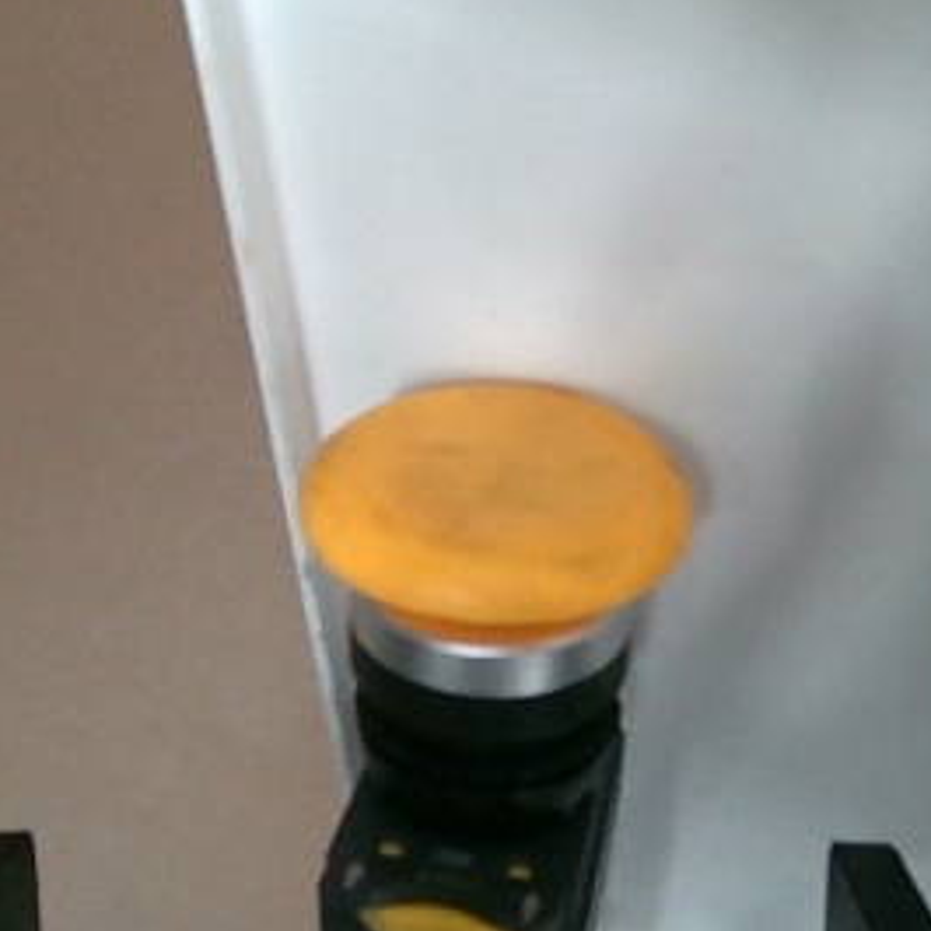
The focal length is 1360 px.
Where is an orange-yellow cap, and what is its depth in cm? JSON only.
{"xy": [491, 509], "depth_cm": 13.7}
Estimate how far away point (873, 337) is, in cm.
13.7
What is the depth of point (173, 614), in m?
0.45
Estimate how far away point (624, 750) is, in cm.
16.9
